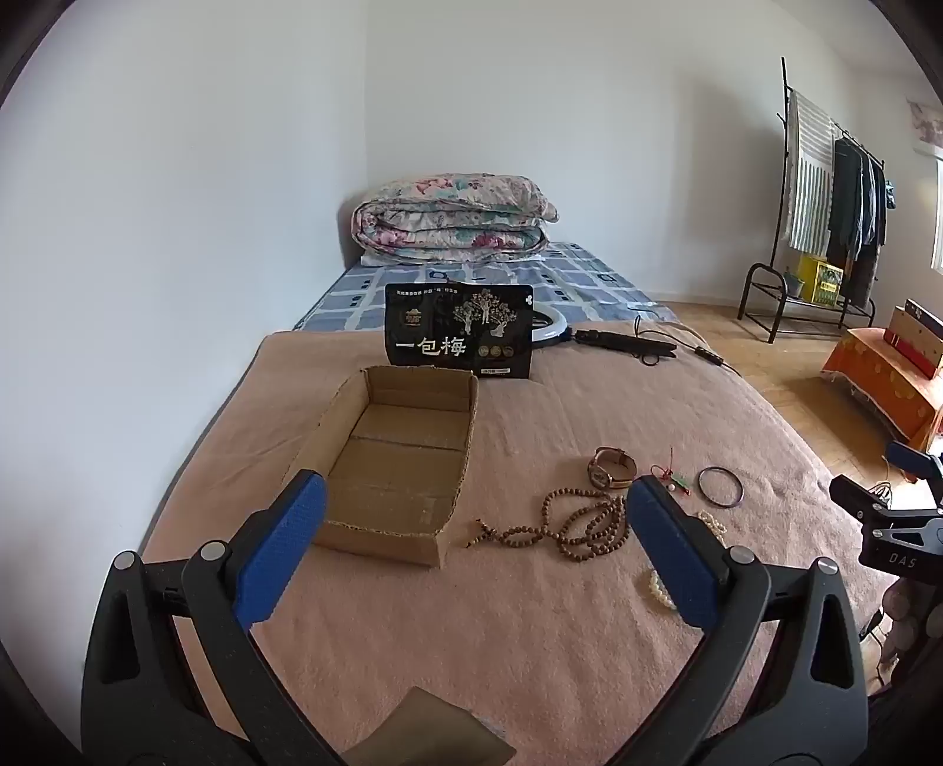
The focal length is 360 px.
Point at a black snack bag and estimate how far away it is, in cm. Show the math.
Position in the image: (460, 325)
Edge pixels: (385, 325), (531, 332)
Apparent size = √((531 - 385)² + (332 - 325)²) = 146 px
True size ≈ 23.3 cm
Depth = focal length · true size / apparent size = 360 · 23.3 / 146 = 57.5 cm
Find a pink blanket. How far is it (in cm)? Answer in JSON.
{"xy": [551, 647], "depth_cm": 23.5}
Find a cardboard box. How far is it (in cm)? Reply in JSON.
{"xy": [391, 440], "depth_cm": 45.2}
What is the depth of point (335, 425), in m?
0.425
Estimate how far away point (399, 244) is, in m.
1.216
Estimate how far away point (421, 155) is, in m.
1.481
